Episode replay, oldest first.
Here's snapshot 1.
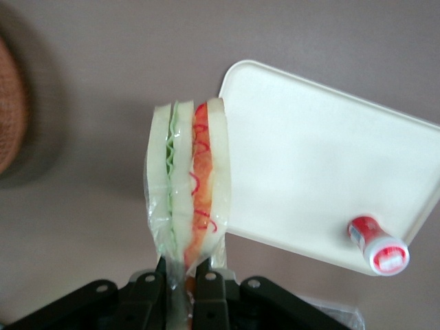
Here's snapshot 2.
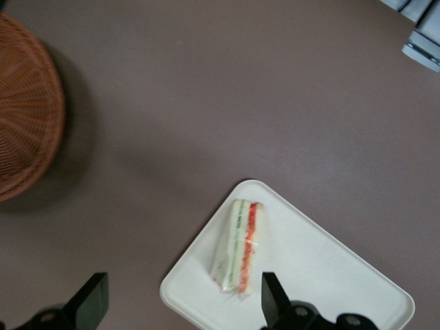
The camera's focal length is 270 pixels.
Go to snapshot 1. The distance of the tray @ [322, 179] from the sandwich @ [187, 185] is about 35 cm.
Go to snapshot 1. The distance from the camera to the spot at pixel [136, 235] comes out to 48 cm.
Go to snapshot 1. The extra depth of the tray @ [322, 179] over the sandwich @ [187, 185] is 30 cm.
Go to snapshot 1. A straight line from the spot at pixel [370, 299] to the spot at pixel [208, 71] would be 50 cm long.
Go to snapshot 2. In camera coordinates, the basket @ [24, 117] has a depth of 42 cm.
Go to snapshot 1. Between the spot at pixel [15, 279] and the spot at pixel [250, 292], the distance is 61 cm.
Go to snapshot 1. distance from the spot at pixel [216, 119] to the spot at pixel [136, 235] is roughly 39 cm
